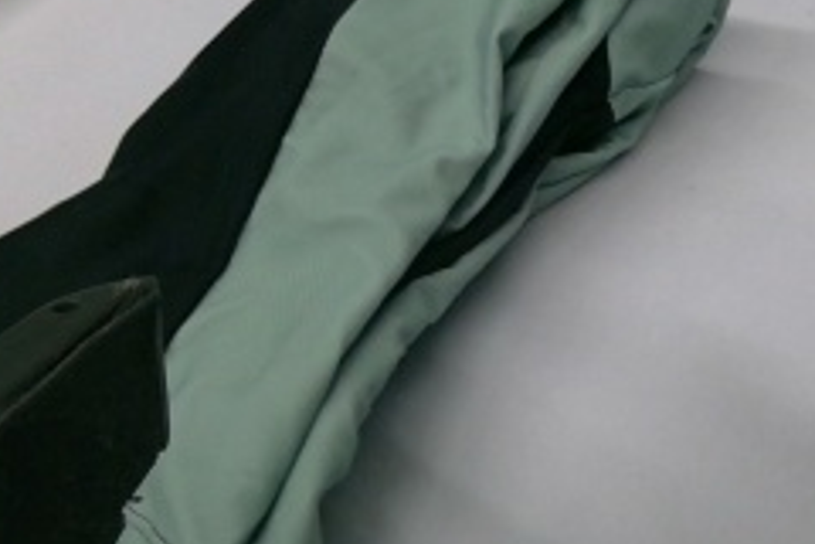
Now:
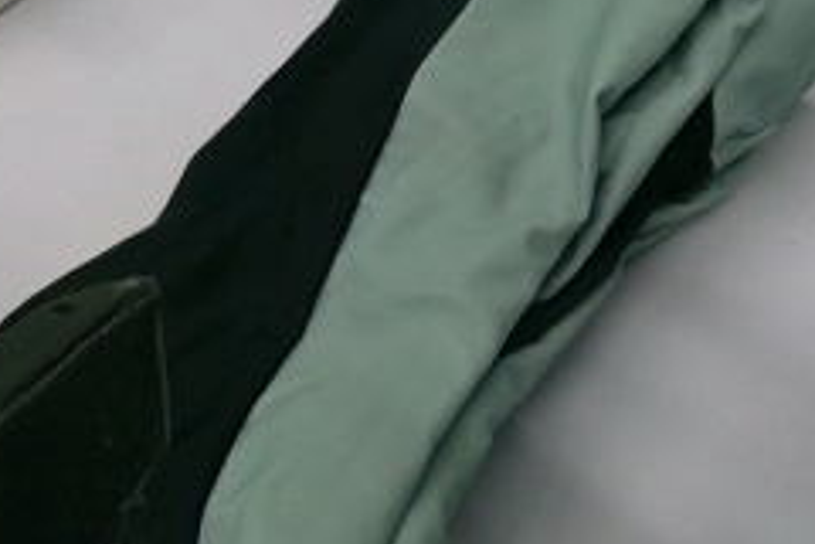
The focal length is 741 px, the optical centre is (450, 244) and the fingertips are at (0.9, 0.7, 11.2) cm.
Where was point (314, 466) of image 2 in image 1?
[232, 376]
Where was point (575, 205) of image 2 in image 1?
[482, 138]
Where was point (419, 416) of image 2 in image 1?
[332, 322]
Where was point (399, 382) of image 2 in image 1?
[314, 296]
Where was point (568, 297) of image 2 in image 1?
[479, 227]
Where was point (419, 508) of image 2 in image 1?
[332, 405]
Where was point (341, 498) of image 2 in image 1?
[257, 399]
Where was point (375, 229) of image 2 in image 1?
[296, 167]
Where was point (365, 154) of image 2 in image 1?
[287, 100]
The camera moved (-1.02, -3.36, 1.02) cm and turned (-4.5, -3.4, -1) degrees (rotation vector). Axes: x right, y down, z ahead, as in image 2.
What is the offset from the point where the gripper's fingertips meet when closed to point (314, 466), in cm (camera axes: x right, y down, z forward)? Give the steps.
Same point in image 1: (232, 376)
Lens distortion: small
Without the rotation = (232, 376) rotated by (4.5, 3.4, 1) degrees = (279, 312)
Shift in y = 312 - 466 = -154 px
Pixels from centre = 312 - 244 = 68 px
Depth = (focal length · move down - pixels from centre · move ahead) / shift = (741 · (-3.36) - 68 · 1.02) / (-154) = (-2489.76 - 69.36) / (-154) = -2559.12 / (-154) = 16.6 cm
Right of the camera = (x - centre x) · depth / focal length = (314 - 450) · 16.6 / 741 = -3.0 cm
Down from the camera = (y - centre y) · depth / focal length = (466 - 244) · 16.6 / 741 = 5.0 cm
Offset = (right, down, depth) - fingertips = (-3.0, 5.0, 16.6) - (0.9, 0.7, 11.2) = (-3.9, 4.3, 5.4) cm
Between the fingers? no
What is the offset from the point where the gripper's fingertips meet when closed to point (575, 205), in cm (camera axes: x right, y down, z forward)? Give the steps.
Same point in image 1: (482, 138)
Lens distortion: small
Without the rotation = (482, 138) rotated by (4.5, 3.4, 1) degrees = (529, 78)
Shift in y = 78 - 205 = -127 px
Pixels from centre = 78 - 244 = -166 px
Depth = (focal length · move down - pixels from centre · move ahead) / shift = (741 · (-3.36) - (-166) · 1.02) / (-127) = (-2489.76 - (-169.32)) / (-127) = -2320.44 / (-127) = 18.3 cm
Right of the camera = (x - centre x) · depth / focal length = (575 - 450) · 18.3 / 741 = 3.1 cm
Down from the camera = (y - centre y) · depth / focal length = (205 - 244) · 18.3 / 741 = -1.0 cm
Offset = (right, down, depth) - fingertips = (3.1, -1.0, 18.3) - (0.9, 0.7, 11.2) = (2.2, -1.7, 7.1) cm
Between the fingers? no
